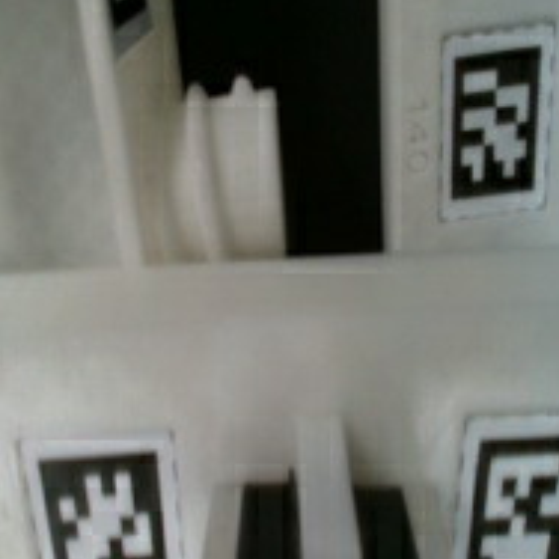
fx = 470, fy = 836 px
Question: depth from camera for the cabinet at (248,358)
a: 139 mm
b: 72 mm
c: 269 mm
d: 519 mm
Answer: b

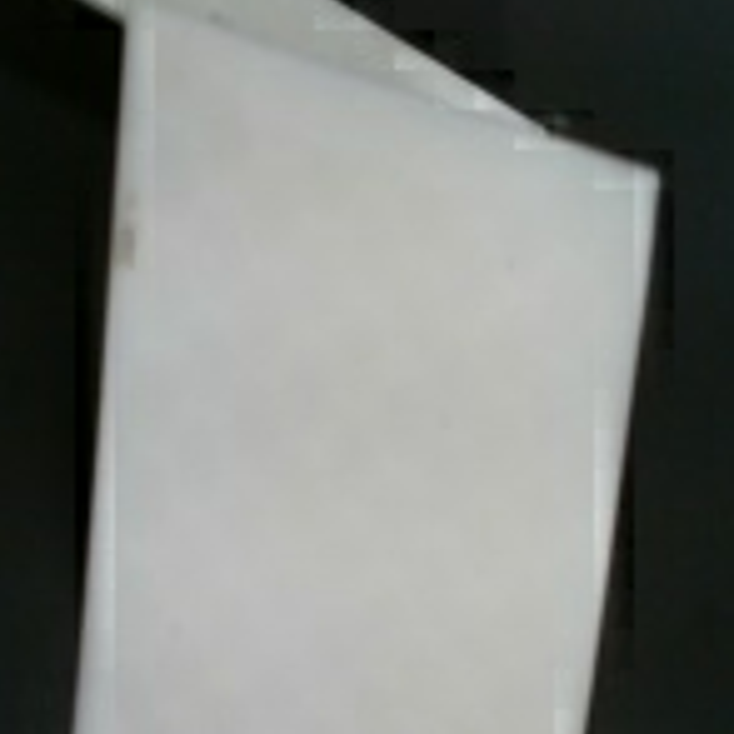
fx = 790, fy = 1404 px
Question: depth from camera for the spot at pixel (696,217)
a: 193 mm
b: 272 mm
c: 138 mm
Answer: b

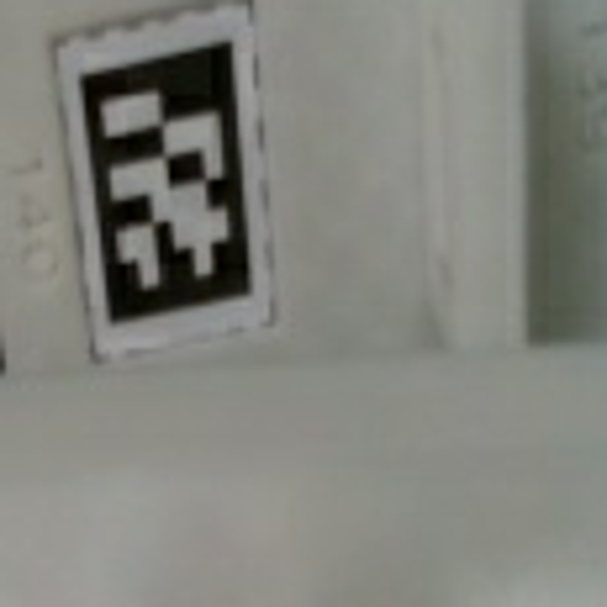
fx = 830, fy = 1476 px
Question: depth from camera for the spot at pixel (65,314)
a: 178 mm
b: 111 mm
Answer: b

